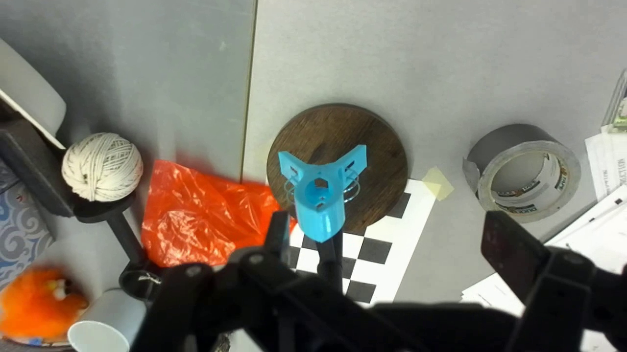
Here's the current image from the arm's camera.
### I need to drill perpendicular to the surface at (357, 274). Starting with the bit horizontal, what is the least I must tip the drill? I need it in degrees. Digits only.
90

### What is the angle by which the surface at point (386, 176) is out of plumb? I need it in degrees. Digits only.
87

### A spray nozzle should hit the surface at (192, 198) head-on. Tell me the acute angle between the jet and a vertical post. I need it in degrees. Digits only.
7

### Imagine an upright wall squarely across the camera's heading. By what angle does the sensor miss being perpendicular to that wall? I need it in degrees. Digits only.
28

